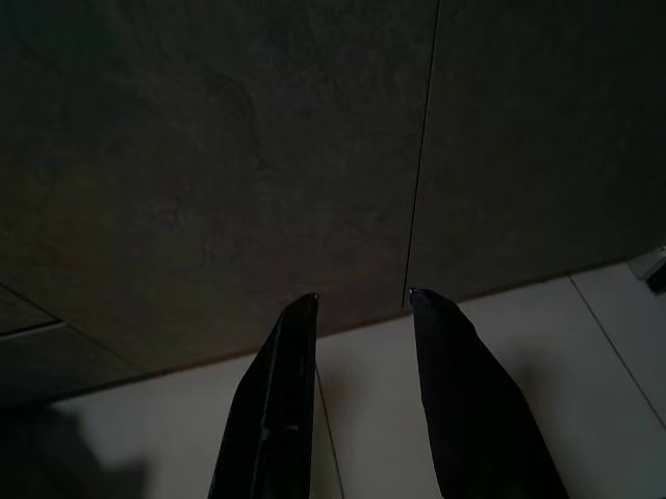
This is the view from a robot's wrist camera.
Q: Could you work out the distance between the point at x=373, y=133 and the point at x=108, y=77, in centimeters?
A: That's roughly 23.6 centimeters.
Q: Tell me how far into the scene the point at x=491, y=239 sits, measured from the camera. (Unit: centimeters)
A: 66.4 centimeters.
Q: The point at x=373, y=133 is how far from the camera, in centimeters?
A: About 42.4 centimeters.
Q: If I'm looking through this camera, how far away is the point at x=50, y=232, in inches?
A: The depth is 17.3 inches.
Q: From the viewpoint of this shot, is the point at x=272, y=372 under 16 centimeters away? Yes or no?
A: Yes.
